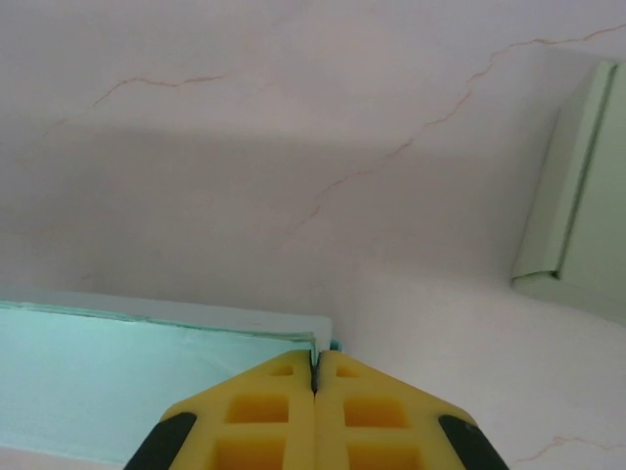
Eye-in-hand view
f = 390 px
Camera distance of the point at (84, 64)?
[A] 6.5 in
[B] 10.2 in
[B]
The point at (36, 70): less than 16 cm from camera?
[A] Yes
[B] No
[B]
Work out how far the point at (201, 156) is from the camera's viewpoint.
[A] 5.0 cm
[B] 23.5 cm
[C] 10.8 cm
[B]
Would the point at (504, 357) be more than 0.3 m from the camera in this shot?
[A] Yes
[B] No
[B]
